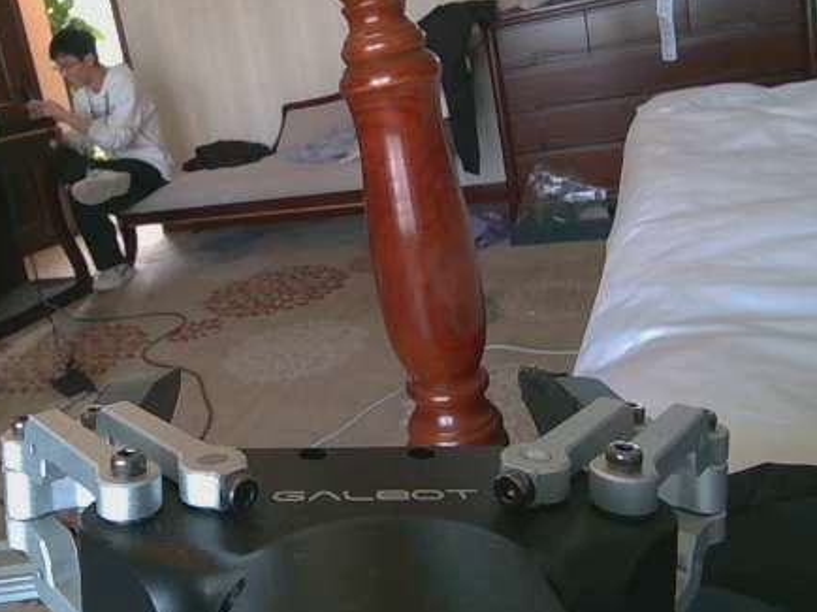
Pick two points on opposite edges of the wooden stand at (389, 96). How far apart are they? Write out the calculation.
Real span: about 7.9 cm
Edges: (348, 104), (437, 87)
Span in the image = sqrt((437 - 348)^2 + (104 - 87)^2) = 91 px
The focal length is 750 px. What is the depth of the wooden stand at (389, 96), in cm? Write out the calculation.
Distance from the camera = focal length * real span / span in the image = 750 * 7.9 / 91 = 65.1 cm
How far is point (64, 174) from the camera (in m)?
3.393
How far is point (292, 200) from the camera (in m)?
3.327
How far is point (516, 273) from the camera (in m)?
2.612
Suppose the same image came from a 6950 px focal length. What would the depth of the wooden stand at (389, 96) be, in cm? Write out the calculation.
Distance from the camera = focal length * real span / span in the image = 6950 * 7.9 / 91 = 603.4 cm
